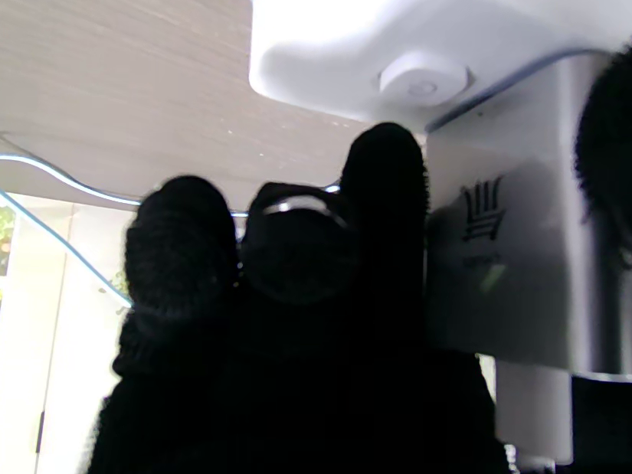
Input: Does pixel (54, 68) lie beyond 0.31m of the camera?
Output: No
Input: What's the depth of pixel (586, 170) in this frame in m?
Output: The distance between the lens and pixel (586, 170) is 0.069m.
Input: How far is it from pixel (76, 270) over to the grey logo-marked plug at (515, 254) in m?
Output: A string stretched from pixel (76, 270) to the grey logo-marked plug at (515, 254) would measure 0.469m.
